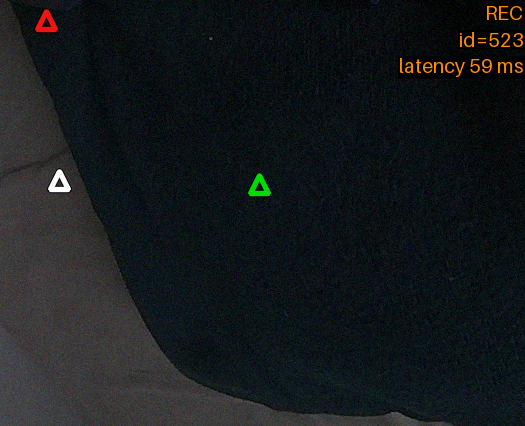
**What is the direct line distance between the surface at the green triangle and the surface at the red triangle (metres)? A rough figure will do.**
The surface at the red triangle lies at a distance from the surface at the green triangle of about 0.14 metres.

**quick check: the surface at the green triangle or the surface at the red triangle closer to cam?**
Of the surface at the green triangle and the surface at the red triangle, the lower depth value goes to the surface at the green triangle.

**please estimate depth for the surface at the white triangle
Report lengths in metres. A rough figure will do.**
In camera coordinates, the surface at the white triangle has a depth of 0.34 metres.

